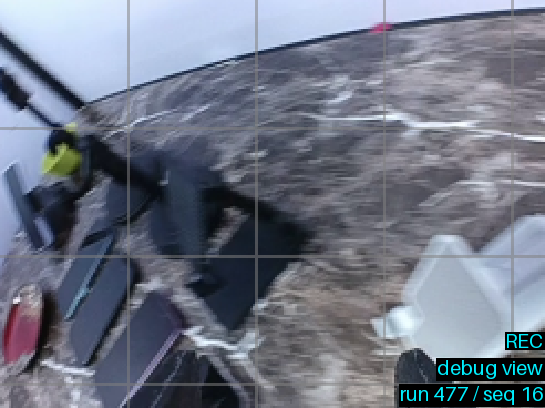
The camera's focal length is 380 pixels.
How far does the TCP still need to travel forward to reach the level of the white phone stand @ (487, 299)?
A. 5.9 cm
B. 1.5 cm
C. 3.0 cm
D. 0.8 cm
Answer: A
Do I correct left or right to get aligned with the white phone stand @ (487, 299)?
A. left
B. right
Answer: B
